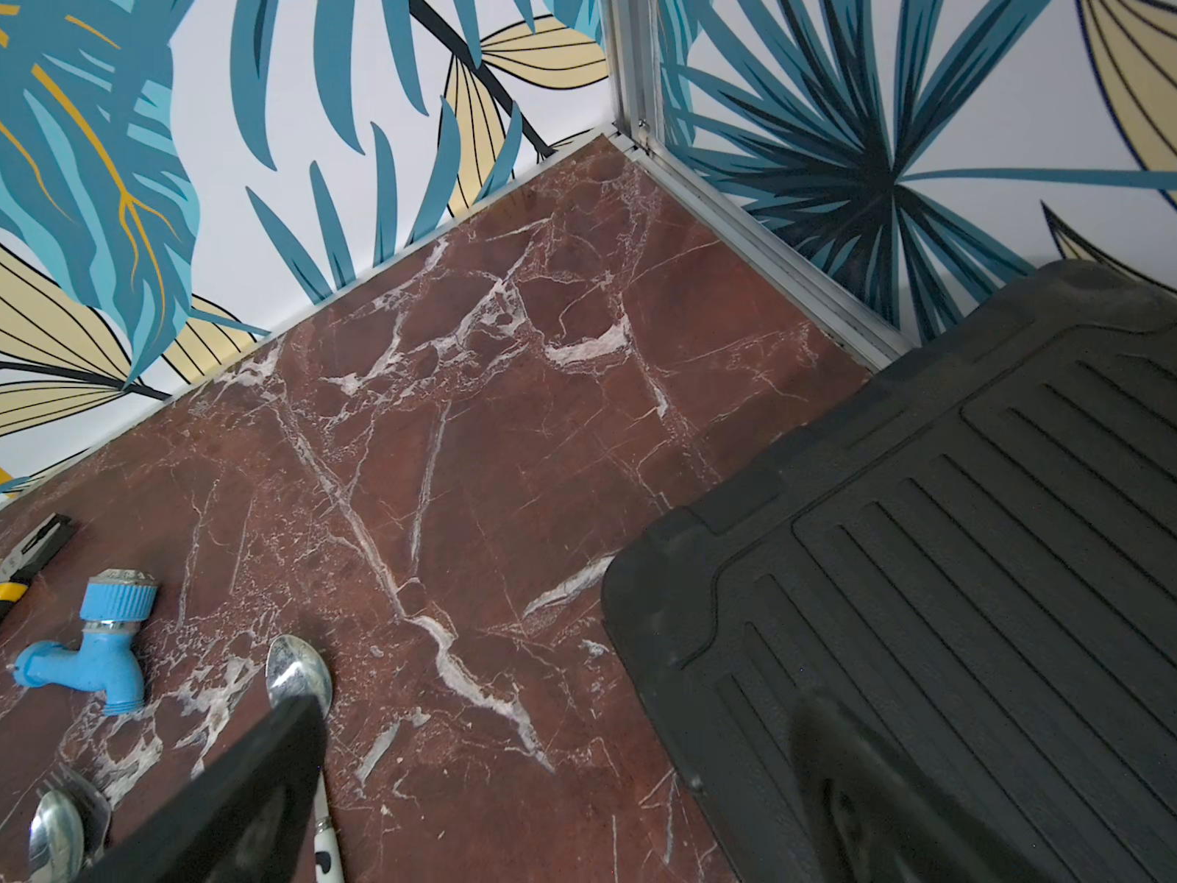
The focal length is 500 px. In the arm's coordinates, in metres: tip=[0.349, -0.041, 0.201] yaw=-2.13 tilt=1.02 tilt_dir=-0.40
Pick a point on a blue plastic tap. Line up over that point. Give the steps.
Blue plastic tap: pixel (101, 667)
Where the gripper would land: (648, 739)
Error right in the picture: about -0.344 m
Error up in the picture: about 0.036 m
Picture right, in the arm's axes = (cos(yaw), sin(yaw)) = (cos(-2.13), sin(-2.13)) = (-0.531, -0.848)
Picture up, in the arm's axes = (-sin(yaw), cos(yaw)) = (0.848, -0.531)
Move = error right * picture right + error up * picture up = -0.344 * (-0.531, -0.848) + 0.036 * (0.848, -0.531) = (0.213, 0.273) m
Target = tip + move = (0.349, -0.041) + (0.213, 0.273) = (0.562, 0.232) m
Length of the move = sqrt(0.213^2 + 0.273^2) = 0.346 m
Lined up before the move (within 0.02 m)? 0.346 >= 0.02, so no
